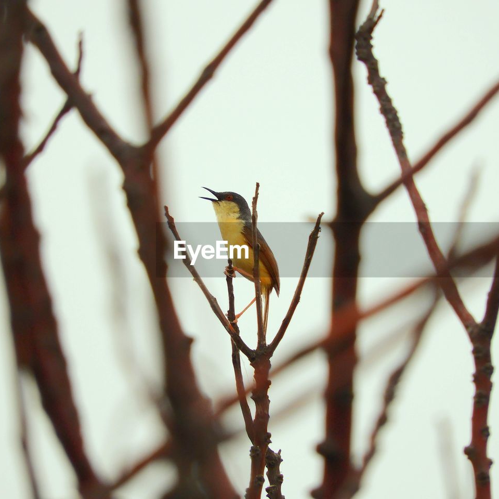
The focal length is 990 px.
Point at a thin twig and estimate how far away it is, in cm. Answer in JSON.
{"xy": [236, 356], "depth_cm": 80.7}
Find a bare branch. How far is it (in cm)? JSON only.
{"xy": [300, 285], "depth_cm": 80.1}
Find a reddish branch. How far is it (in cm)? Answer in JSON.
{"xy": [386, 303], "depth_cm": 62.3}
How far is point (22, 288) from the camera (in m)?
0.728
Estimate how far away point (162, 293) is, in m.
0.690
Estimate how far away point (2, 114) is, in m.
0.711
